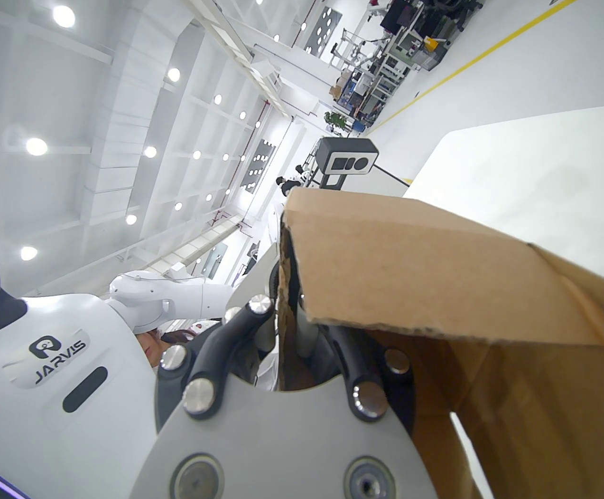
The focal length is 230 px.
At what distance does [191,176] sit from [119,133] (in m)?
1.793

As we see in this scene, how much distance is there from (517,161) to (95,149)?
16.154 ft

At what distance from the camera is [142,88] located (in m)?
3.335

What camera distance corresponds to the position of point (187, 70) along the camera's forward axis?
3.719 metres

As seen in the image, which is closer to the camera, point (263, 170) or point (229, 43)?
point (229, 43)

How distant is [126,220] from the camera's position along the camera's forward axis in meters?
4.211

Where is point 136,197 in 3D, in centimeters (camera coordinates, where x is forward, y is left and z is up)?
(426.6, 328.3, 103.2)

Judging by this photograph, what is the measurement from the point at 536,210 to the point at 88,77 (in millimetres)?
4754

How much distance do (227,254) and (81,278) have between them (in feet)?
9.709

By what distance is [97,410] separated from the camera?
0.945 ft

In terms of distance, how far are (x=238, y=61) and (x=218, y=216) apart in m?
3.823

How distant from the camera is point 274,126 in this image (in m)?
5.922

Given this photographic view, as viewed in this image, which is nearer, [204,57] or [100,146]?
[100,146]

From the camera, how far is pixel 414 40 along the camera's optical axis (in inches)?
85.46

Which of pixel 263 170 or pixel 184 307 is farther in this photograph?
pixel 263 170

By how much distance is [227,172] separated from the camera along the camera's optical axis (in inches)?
243.67

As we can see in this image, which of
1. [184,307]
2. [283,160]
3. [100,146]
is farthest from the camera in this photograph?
[283,160]

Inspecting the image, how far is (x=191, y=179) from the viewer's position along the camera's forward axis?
5209 mm

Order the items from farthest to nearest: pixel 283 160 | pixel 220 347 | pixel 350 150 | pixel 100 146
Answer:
1. pixel 283 160
2. pixel 100 146
3. pixel 350 150
4. pixel 220 347

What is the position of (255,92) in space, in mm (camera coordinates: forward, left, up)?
(5567, 1231, 4130)

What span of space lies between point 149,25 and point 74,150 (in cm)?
218.8

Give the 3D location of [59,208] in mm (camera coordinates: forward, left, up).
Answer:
(3237, 3869, 637)

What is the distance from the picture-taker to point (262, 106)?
6042 mm
